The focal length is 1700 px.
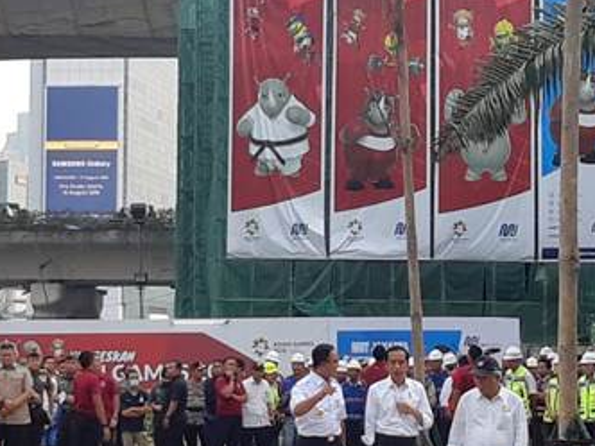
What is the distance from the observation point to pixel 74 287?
1904 inches

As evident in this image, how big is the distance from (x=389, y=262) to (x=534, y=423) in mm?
12006

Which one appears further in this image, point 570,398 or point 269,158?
point 269,158

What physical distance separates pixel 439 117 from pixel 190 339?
8900 millimetres

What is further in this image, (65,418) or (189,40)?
(189,40)

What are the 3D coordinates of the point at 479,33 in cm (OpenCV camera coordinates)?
(375, -392, 3509)

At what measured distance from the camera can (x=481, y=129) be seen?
23.4 m

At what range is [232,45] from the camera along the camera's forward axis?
34.8 m

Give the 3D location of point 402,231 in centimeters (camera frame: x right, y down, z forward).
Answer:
(214, 18, 3470)

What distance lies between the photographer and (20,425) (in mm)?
20727

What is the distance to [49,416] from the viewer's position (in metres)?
23.2

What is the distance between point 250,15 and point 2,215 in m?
14.2

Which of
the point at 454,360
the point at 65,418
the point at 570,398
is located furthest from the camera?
the point at 454,360

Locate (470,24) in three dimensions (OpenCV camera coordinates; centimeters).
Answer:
(357, -410, 3509)

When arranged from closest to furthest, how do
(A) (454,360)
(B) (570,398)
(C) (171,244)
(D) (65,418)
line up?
(B) (570,398)
(D) (65,418)
(A) (454,360)
(C) (171,244)

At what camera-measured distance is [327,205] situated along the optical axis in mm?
34496

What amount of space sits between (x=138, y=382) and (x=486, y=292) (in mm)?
12268

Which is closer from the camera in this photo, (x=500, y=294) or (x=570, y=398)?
(x=570, y=398)

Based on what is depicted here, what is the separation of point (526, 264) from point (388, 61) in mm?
5505

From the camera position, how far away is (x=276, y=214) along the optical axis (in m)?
34.4

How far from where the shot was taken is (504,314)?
3661cm

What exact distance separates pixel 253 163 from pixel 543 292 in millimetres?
7275

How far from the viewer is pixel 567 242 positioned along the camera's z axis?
9.52 metres
